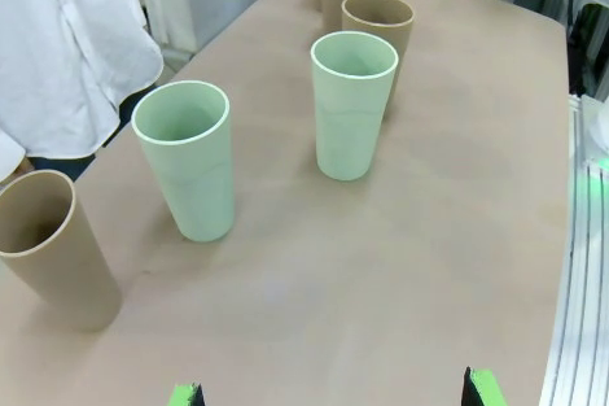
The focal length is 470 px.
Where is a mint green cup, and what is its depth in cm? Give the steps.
Position in the image: (183, 118)
Edge pixels: (150, 163), (231, 159)
Apparent span = sqrt((231 - 150)^2 + (163 - 159)^2) = 81 px
Real span ≈ 7.6 cm
Depth = focal length * real span / apparent span = 470 * 7.6 / 81 = 44.1 cm
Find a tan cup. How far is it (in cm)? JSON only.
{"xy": [35, 227], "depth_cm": 38.5}
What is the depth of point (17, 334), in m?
0.449
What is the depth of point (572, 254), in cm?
65.6
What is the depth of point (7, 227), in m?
0.355
